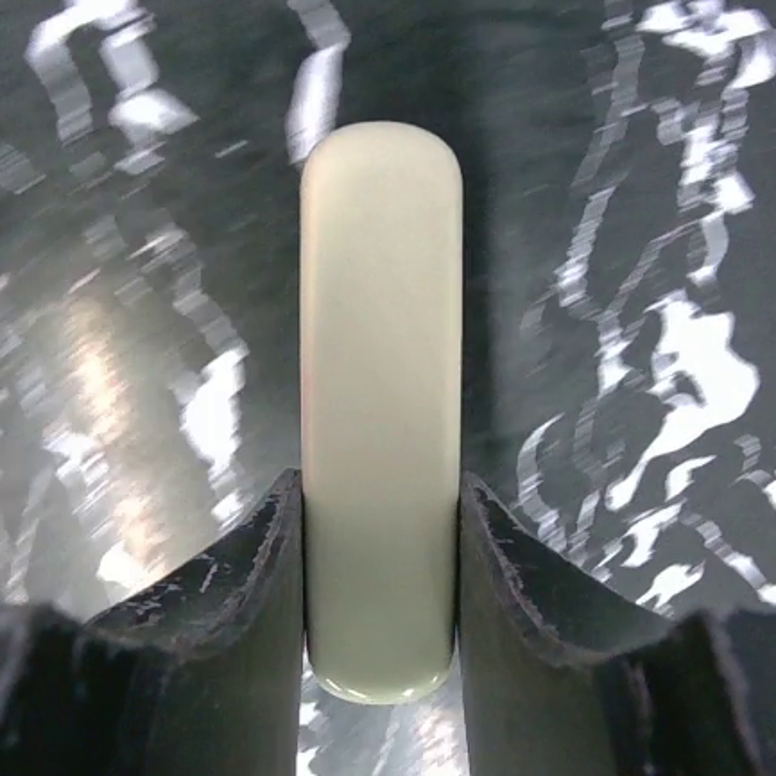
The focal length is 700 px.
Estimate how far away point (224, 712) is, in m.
0.069
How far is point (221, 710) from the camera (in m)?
0.068
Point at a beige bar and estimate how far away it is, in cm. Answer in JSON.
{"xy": [380, 269], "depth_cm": 12.0}
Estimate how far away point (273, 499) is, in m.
0.125
